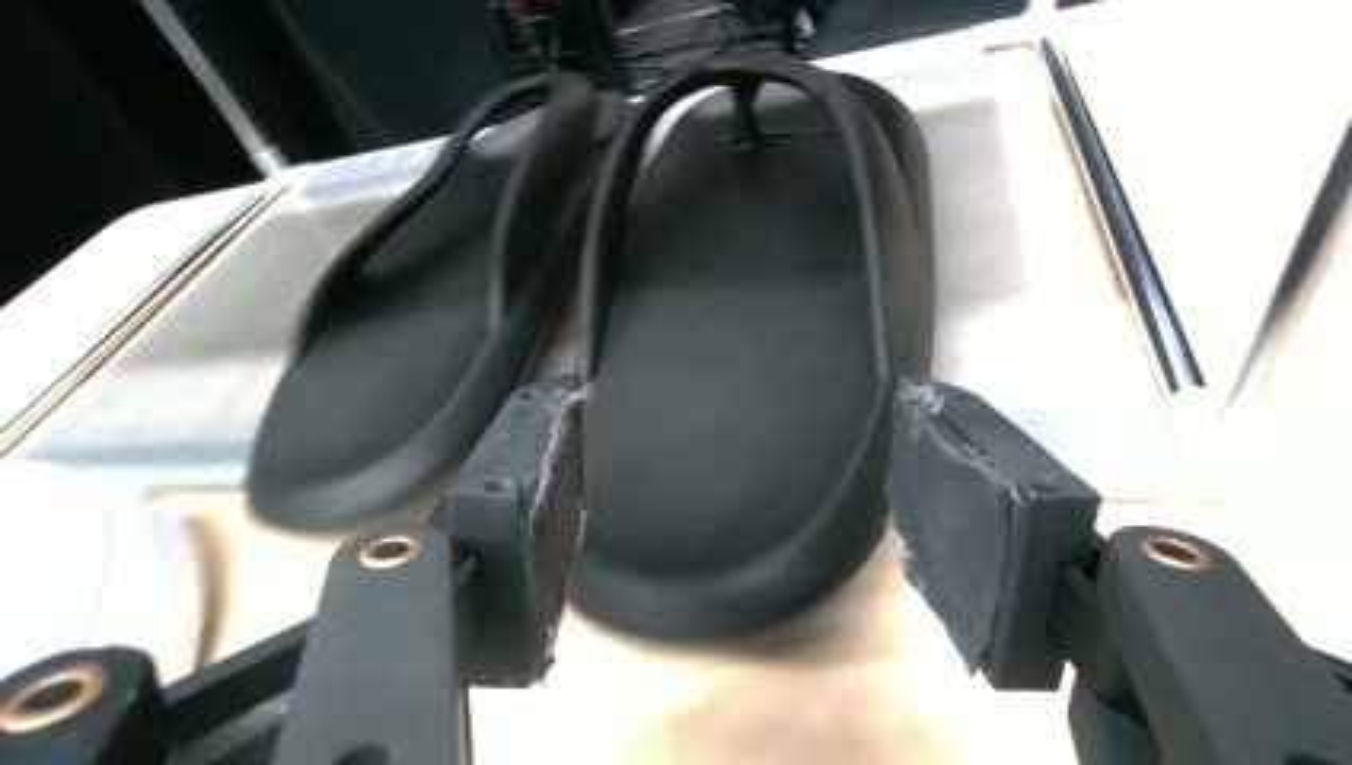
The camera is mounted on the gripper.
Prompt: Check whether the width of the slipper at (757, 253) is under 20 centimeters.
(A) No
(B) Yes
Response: (B) Yes

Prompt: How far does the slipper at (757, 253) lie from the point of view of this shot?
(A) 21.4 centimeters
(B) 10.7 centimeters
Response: (A) 21.4 centimeters

